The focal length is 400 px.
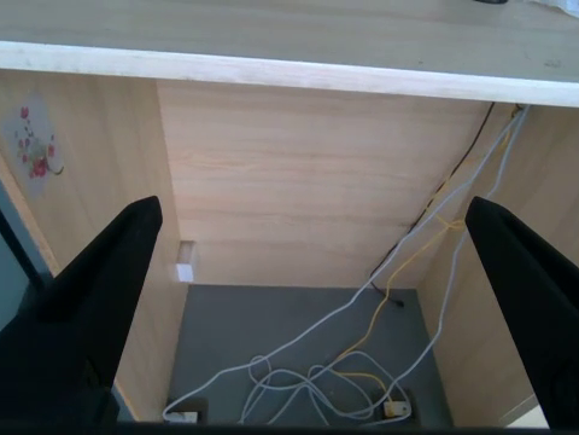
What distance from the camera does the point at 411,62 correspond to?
0.274 meters

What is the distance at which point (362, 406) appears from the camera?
1.046 m

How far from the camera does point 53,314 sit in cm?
8.3

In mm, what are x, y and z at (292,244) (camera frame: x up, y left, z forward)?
(-78, -10, 1119)

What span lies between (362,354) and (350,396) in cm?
12.0

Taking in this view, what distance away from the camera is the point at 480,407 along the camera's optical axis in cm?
93.8

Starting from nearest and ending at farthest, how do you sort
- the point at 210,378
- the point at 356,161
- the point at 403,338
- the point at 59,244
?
the point at 59,244 < the point at 356,161 < the point at 210,378 < the point at 403,338

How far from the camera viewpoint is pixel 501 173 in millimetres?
889

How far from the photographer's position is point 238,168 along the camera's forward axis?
92.8 centimetres

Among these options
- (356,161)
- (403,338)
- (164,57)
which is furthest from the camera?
(403,338)

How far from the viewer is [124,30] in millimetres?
275

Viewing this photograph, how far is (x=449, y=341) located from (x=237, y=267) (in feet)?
2.008

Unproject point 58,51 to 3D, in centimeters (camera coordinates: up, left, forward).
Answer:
(10.1, 14.1, 25.0)

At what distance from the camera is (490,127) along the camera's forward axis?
0.862m

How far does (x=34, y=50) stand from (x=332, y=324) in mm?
1055

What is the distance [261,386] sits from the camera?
1.055m

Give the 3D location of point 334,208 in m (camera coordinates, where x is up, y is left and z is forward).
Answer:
(0.020, -0.115, 1.029)

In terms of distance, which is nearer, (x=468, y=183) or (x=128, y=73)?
(x=128, y=73)

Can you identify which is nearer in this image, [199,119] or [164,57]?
[164,57]

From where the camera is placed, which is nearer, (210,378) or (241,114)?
(241,114)

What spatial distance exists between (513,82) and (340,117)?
0.592m

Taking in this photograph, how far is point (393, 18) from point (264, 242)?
0.811 meters

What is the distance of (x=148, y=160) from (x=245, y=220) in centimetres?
34.6
